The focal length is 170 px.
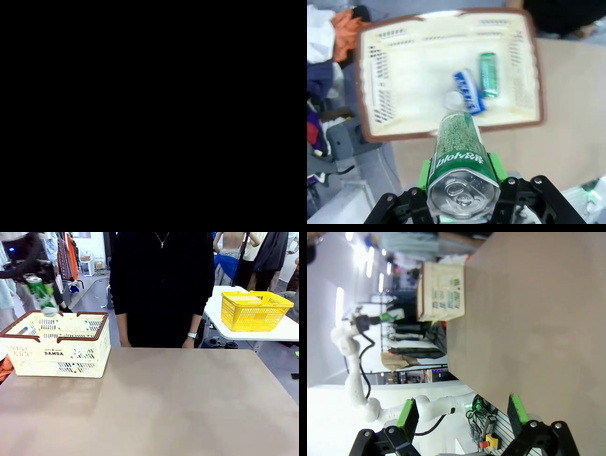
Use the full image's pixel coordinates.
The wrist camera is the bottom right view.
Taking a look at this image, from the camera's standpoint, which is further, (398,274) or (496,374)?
(398,274)

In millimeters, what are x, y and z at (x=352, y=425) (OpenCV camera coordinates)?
(-1170, 880, 1527)

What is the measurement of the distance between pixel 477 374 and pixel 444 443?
4.495ft

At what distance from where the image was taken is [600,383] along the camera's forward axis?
204 mm

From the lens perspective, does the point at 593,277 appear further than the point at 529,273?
No

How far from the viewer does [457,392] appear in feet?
7.028

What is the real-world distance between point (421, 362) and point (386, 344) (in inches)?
21.37

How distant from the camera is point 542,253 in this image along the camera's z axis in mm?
310

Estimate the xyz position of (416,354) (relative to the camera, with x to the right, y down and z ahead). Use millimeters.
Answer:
(-492, 90, 2045)

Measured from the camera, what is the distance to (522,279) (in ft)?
1.297

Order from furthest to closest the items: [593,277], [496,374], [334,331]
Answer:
[334,331]
[496,374]
[593,277]

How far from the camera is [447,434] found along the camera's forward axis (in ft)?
5.540

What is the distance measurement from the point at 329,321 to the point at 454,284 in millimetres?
2594

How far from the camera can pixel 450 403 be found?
99.1 centimetres

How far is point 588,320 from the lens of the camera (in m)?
0.227

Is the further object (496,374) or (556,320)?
(496,374)

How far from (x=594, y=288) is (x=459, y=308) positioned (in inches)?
25.64

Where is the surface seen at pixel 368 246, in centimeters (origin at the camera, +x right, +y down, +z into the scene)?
(-101.9, -117.1, 154.2)

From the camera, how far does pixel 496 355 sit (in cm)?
55.0

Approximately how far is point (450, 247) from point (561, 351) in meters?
1.734

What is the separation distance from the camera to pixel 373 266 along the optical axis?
3.436 m

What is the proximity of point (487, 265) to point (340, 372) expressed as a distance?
2.954 metres

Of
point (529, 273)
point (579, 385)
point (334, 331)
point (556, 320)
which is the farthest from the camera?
point (334, 331)
